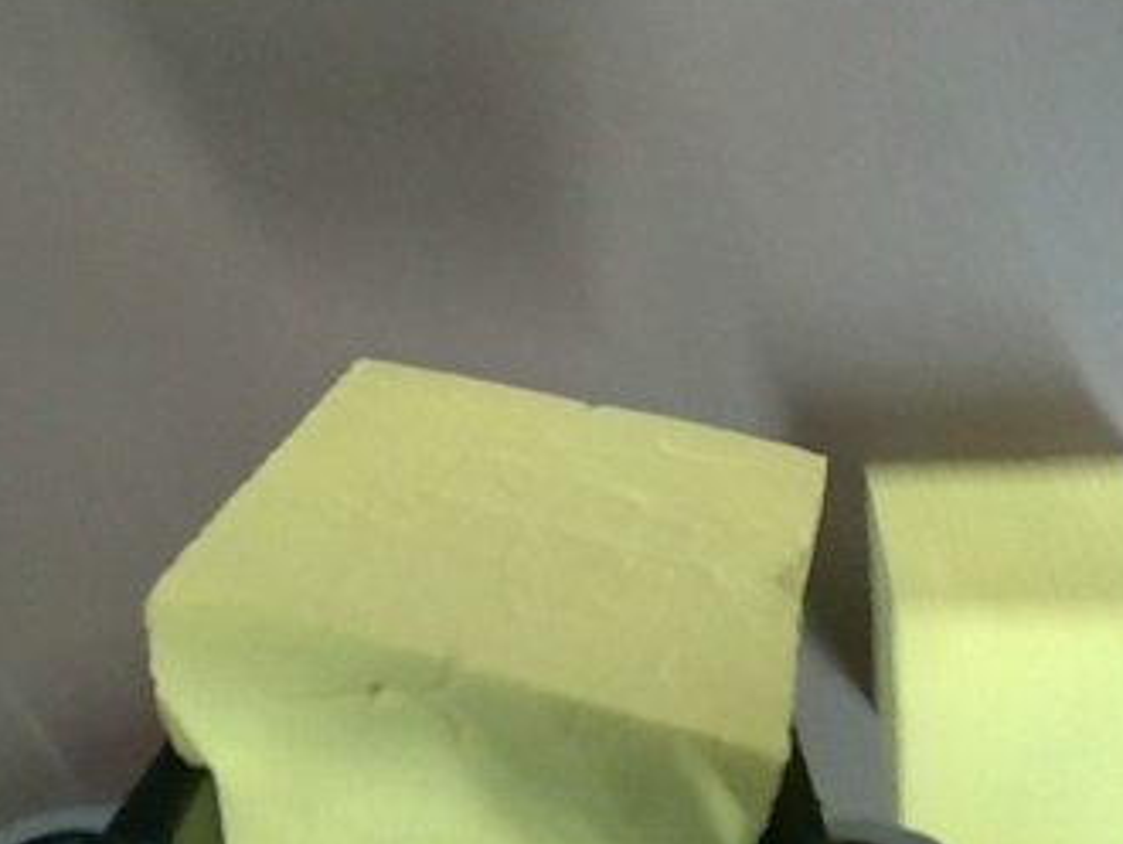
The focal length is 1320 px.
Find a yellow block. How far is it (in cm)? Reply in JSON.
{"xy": [478, 644], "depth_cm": 12.3}
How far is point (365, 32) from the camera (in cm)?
27.9
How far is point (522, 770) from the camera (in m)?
0.121
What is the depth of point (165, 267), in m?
0.301
